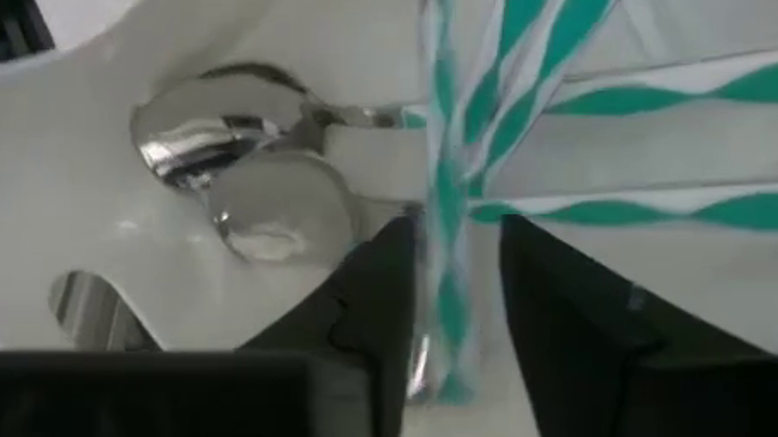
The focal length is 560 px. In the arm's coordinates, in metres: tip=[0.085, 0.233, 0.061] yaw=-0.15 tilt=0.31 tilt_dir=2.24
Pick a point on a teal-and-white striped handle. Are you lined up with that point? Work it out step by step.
Teal-and-white striped handle: at (441, 201)
Going straight down, the gripper lands at: (475, 192)
Gap right in the picture ≈ -0.008 m
Gap up in the picture ≈ -0.001 m
Picture right, in the arm's axes = (cos(yaw), sin(yaw)) = (cos(-0.15), sin(-0.15)) = (0.989, -0.149)
Picture up, in the arm's axes = (-sin(yaw), cos(yaw)) = (0.149, 0.989)
Move = gap right × picture right + gap up × picture up = -0.008 × (0.989, -0.149) + (-0.001) × (0.149, 0.989) = (-0.008, 0.000) m
New position = tip + move = (0.085, 0.233) + (-0.008, 0.000) = (0.077, 0.233) m
Distance to move = √((-0.008)² + 0.000²) = 0.008 m
Lined up (within 0.02 m)? 0.008 < 0.02, so yes
